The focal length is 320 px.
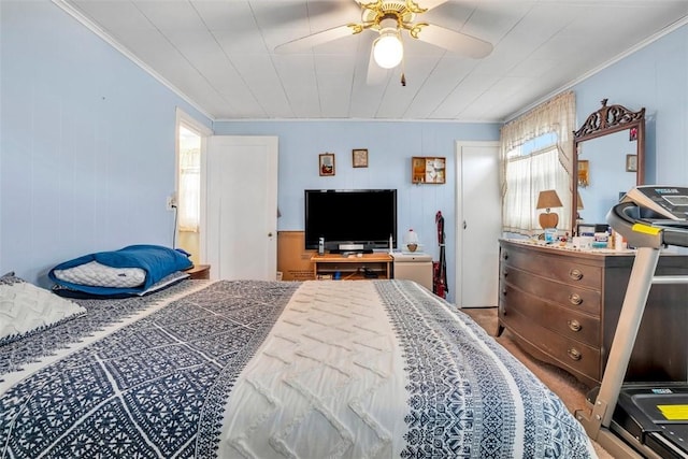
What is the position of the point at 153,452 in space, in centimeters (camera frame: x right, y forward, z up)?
(-42, 71, -49)

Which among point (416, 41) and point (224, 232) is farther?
point (224, 232)

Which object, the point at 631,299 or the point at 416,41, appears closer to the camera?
the point at 631,299

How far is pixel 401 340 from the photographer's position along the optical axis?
1.04m

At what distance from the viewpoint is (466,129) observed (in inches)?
155

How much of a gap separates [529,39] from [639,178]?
1.17m

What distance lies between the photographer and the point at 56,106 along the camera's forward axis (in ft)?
5.79

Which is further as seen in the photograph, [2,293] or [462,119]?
[462,119]

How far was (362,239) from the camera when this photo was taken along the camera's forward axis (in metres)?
3.76

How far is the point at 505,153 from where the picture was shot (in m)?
3.75

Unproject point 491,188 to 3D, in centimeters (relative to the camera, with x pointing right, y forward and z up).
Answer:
(180, 392, 50)

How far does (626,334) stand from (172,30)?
9.84ft

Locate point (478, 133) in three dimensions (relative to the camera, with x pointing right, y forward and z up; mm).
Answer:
(1647, 3941, 1168)

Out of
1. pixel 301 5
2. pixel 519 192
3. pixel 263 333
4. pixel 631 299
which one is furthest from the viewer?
pixel 519 192

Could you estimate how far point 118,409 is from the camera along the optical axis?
0.74 m

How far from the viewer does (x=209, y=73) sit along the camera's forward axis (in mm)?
2676

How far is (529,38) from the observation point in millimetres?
2117

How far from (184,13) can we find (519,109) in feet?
10.7

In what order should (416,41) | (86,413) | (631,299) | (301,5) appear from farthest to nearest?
(416,41) > (301,5) > (631,299) > (86,413)

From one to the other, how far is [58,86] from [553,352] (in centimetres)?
350

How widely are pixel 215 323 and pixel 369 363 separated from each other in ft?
2.24

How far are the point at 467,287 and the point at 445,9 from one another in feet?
9.89

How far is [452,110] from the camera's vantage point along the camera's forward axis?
11.6ft
